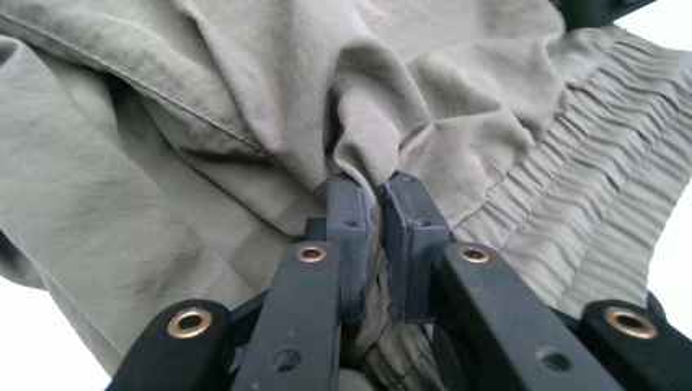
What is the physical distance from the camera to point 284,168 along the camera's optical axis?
0.10m

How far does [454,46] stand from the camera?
16.5cm

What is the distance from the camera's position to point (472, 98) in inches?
5.63

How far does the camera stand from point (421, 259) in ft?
0.25

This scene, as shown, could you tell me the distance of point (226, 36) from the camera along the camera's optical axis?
0.10 metres

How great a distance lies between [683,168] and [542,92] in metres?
0.07

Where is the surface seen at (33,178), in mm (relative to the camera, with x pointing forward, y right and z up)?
(82, -73, 4)

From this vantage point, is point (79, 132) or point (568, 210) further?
point (568, 210)

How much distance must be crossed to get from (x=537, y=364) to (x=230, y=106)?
0.09 meters

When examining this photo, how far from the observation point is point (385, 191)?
93 millimetres

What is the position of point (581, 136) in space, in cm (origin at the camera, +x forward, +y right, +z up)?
(16.5, 11.2, 2.8)

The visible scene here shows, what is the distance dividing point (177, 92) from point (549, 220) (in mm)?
132

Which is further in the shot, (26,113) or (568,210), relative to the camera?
(568,210)

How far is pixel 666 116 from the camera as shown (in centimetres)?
17.7

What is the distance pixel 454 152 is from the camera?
4.91 inches

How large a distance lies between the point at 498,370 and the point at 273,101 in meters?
0.08

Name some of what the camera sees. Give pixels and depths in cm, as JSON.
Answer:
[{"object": "olive garment", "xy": [247, 123], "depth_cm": 9.1}, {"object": "gathered elastic waistband", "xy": [589, 196], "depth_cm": 14.1}]

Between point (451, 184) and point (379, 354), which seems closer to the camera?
point (379, 354)
